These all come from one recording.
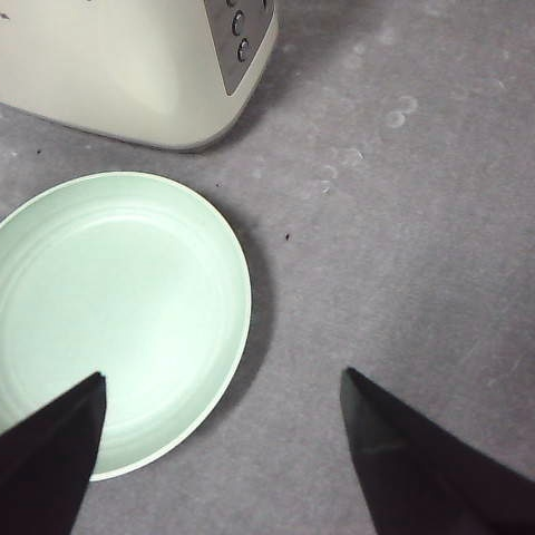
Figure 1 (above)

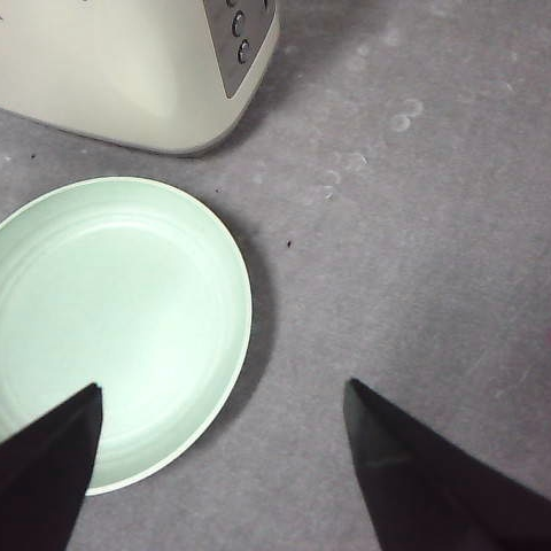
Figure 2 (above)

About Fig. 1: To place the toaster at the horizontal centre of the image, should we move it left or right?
right

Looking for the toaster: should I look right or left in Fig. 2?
left

